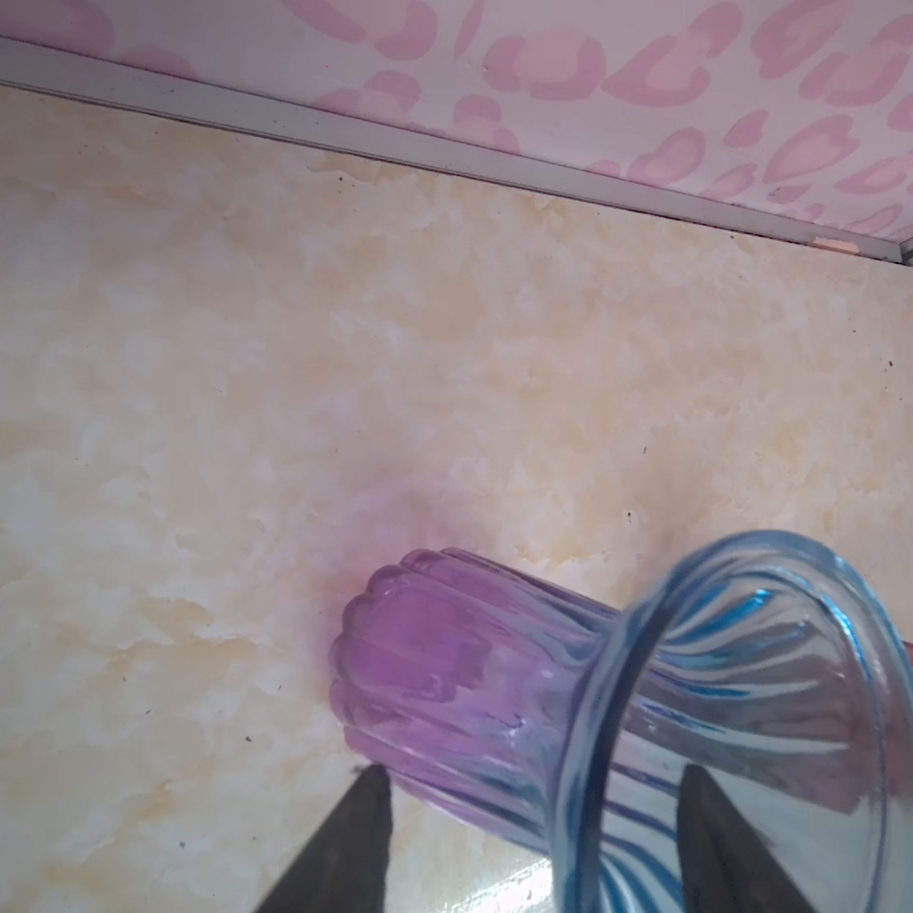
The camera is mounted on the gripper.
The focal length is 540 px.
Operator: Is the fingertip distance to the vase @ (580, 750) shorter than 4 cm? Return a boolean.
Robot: True
